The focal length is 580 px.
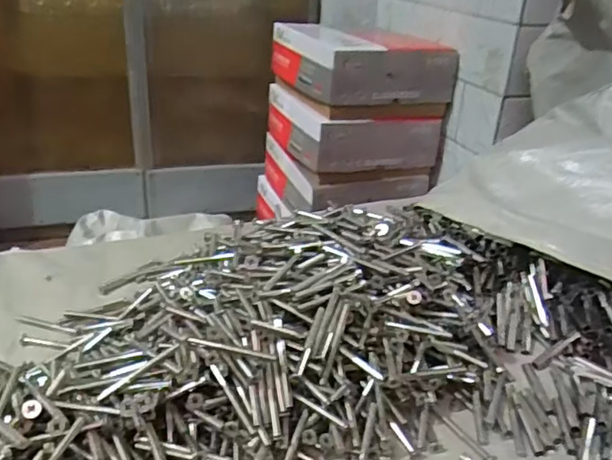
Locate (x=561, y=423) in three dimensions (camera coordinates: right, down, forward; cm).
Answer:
(22.8, 17.3, 51.4)

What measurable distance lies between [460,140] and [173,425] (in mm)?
930

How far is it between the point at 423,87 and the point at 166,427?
0.963 m

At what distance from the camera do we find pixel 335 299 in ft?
1.764

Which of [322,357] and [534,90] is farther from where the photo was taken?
[534,90]

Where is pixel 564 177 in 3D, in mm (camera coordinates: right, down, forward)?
(324, -66, 725)

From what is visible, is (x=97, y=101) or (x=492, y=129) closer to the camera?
(x=492, y=129)

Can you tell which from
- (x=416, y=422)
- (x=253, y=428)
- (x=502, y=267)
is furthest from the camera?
(x=502, y=267)

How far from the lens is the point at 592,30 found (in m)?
0.861

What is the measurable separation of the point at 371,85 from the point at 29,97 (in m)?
0.868

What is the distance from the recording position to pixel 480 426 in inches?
20.30

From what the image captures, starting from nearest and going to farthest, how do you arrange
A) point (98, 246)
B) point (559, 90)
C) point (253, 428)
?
1. point (253, 428)
2. point (98, 246)
3. point (559, 90)

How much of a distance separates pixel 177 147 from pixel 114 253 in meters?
0.859

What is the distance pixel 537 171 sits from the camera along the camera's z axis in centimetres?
74.7

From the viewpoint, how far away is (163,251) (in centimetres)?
78.2

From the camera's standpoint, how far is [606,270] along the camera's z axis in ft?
2.057

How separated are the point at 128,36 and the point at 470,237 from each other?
1.099 m

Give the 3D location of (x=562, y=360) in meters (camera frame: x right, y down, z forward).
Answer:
(0.264, 0.134, 0.593)

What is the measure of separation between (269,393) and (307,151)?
0.812 metres

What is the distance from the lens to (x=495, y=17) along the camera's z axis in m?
1.094

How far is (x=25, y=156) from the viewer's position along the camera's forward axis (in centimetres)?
149.2

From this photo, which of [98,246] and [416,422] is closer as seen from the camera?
[416,422]

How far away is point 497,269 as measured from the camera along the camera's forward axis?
0.674m
